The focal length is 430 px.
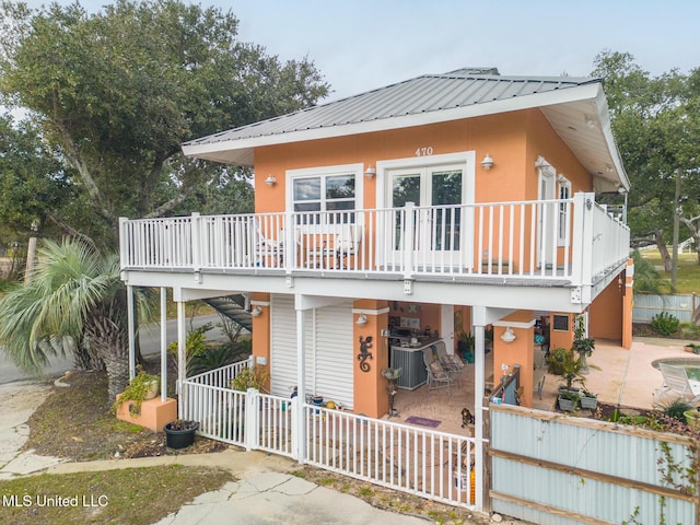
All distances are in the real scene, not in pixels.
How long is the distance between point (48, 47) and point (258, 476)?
10.1m

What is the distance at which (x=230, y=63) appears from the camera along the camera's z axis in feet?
46.6

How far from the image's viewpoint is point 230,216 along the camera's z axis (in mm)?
8148

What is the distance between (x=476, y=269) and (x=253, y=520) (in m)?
5.10

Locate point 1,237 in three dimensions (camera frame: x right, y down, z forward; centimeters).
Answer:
(-1648, -116, 2028)

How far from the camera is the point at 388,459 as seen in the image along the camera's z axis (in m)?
7.19

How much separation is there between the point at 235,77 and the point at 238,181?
7.20m

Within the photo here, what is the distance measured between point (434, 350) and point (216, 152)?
7347 mm

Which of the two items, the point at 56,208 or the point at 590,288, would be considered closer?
the point at 590,288

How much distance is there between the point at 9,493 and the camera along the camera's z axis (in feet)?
20.3

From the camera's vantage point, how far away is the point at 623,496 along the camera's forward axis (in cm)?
477

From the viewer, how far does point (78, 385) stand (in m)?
11.5

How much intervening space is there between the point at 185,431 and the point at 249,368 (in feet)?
7.83

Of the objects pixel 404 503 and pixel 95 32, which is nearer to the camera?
pixel 404 503

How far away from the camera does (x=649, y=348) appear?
14938 mm

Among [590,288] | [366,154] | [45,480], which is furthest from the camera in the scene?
[366,154]

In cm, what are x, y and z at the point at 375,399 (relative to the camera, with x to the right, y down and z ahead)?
(52, 276, 862)

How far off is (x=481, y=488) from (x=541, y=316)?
1010cm

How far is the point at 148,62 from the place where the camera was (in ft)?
37.9

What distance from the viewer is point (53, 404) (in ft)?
33.7

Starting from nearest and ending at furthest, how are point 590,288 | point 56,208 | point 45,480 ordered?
point 590,288, point 45,480, point 56,208

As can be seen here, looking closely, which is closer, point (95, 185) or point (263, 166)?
point (263, 166)

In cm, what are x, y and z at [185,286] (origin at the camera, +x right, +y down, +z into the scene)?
(-337, 48, 877)
